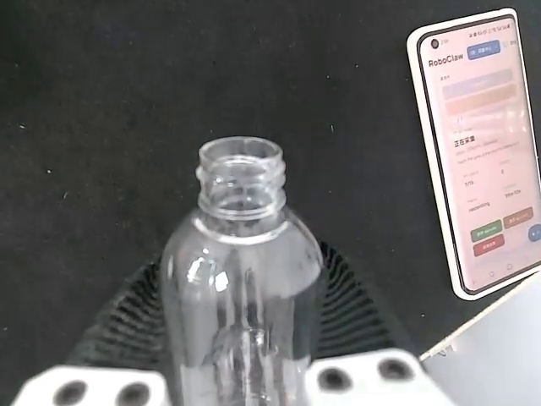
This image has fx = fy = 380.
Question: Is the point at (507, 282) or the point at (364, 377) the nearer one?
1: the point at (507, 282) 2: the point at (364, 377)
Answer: 2

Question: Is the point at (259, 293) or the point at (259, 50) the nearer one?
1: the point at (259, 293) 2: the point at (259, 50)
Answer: 1

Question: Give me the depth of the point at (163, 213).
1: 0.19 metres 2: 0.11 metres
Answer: 1

